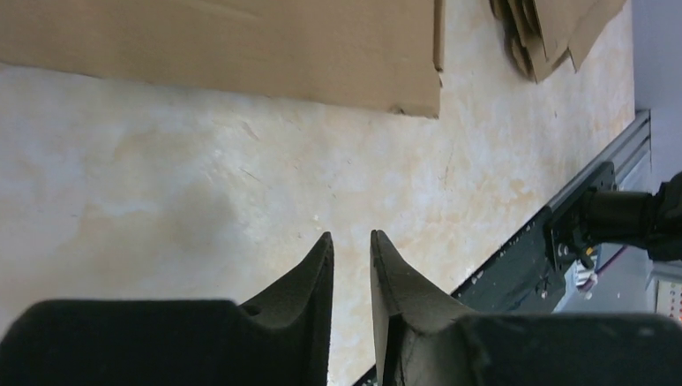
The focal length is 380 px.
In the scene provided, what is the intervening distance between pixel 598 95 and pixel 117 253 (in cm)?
54.5

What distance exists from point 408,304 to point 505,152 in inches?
11.62

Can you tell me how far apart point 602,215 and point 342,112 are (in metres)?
0.36

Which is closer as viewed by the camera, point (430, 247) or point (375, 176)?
point (375, 176)

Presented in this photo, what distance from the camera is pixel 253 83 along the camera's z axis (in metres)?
0.18

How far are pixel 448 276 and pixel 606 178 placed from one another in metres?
0.33

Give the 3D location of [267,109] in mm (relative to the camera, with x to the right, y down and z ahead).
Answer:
(-36, -41, 190)

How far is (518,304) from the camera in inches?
14.28

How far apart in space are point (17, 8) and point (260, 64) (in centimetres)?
8.7

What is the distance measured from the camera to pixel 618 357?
3.0 centimetres

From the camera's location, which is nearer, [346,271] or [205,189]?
[205,189]

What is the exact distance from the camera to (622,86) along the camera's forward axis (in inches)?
20.65

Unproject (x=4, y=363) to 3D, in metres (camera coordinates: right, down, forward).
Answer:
(-0.027, 0.014, 0.032)

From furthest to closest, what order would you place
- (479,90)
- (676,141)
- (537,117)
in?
(676,141)
(537,117)
(479,90)

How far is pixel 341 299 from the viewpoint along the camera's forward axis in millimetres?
230

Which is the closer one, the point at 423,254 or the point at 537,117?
the point at 423,254

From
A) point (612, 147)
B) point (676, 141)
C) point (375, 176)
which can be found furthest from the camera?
point (676, 141)

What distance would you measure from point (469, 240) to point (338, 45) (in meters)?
0.19

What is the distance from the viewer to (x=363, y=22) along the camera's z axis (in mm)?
209

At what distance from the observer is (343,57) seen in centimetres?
20.5

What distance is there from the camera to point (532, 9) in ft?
0.95

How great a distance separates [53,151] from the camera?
13.9cm

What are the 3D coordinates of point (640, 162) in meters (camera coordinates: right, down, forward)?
(0.487, -0.049, 0.596)
